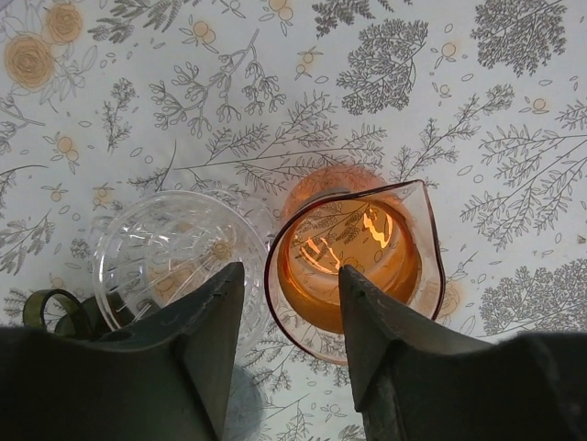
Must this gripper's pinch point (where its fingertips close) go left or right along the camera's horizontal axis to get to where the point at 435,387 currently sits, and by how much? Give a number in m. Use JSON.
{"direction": "right", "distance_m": 0.022}

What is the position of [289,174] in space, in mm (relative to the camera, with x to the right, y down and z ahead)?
(-4, -37, 266)

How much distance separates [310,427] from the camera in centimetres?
30.1

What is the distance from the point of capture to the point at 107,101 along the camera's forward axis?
0.27 metres

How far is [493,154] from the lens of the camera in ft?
0.82

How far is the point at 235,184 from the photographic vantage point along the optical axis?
27.1 cm

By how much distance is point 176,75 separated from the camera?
26.1cm

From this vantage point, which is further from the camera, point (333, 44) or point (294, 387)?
point (294, 387)

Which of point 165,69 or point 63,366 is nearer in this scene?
point 63,366

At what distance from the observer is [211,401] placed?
0.09 meters

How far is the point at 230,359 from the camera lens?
116 millimetres

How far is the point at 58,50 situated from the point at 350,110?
0.732ft

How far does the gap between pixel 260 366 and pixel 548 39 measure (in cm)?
31.6

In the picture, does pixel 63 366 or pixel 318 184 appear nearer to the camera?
pixel 63 366

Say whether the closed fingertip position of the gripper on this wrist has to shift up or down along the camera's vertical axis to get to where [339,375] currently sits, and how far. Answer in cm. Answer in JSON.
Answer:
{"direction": "down", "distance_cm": 10.4}

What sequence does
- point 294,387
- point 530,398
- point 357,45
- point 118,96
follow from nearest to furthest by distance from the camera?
point 530,398
point 357,45
point 118,96
point 294,387

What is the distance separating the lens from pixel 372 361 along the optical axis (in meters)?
0.08

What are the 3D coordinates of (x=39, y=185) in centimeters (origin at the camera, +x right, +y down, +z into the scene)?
(-20.6, -3.1, 28.5)

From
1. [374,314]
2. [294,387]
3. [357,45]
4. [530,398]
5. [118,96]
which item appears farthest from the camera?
[294,387]

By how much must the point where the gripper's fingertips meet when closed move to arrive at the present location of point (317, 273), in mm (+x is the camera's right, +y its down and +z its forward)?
(19, 17, 117)

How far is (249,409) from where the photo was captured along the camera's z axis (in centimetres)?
30.2

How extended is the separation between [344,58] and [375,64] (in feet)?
0.07

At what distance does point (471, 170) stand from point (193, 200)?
20.2 cm

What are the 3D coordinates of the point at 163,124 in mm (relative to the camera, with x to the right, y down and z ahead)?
(-99, -75, 268)

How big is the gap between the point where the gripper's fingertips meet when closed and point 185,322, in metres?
0.07

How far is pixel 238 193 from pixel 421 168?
13.5 cm

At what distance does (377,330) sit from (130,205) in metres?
0.25
